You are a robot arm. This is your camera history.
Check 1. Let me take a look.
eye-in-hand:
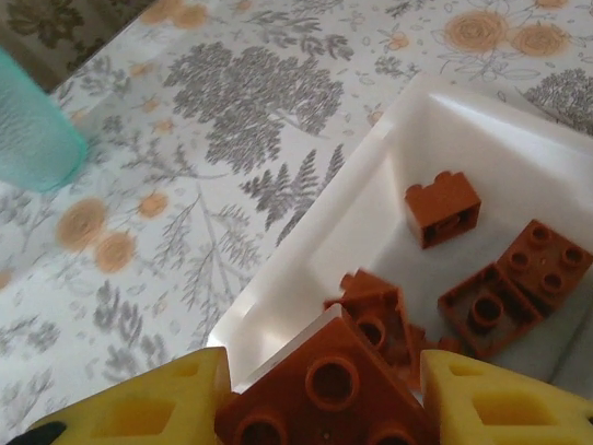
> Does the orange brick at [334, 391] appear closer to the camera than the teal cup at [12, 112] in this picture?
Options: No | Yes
Yes
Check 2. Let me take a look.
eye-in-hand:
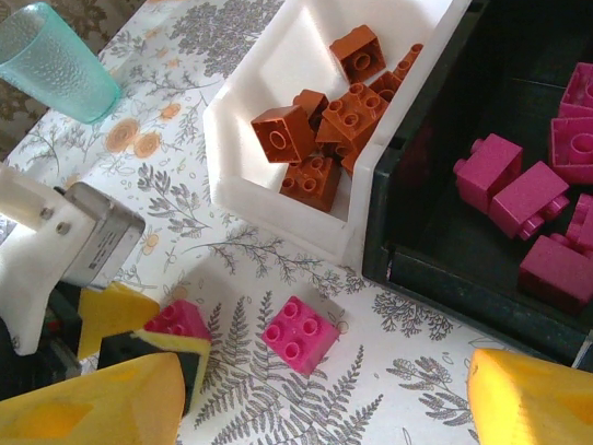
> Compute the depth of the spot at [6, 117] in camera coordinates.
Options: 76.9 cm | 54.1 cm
54.1 cm
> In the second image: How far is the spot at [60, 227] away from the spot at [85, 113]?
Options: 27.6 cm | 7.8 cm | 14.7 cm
27.6 cm
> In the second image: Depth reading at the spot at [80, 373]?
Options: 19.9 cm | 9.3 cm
19.9 cm
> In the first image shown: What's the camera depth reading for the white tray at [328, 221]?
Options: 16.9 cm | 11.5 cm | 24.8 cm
16.9 cm
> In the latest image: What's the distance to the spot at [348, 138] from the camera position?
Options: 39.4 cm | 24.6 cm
24.6 cm
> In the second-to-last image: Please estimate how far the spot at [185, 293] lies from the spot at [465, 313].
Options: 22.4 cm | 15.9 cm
15.9 cm
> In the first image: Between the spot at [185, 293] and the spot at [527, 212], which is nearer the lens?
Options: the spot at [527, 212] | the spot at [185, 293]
the spot at [527, 212]
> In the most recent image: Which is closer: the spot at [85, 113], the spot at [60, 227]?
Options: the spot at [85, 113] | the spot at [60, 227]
the spot at [60, 227]
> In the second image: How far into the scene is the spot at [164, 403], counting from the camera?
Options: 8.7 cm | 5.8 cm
8.7 cm
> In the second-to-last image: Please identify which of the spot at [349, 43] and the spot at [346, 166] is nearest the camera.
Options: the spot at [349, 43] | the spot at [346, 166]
the spot at [346, 166]
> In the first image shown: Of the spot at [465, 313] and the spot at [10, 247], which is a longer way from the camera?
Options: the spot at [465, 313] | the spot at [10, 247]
the spot at [10, 247]
